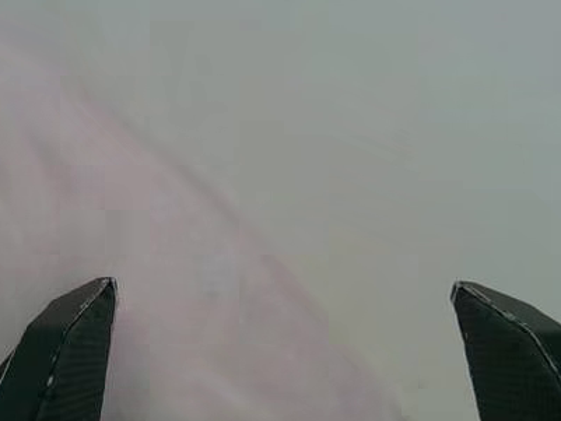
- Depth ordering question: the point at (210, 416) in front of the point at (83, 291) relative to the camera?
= no
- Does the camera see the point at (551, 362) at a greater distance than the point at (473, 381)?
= no
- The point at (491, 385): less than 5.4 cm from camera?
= no
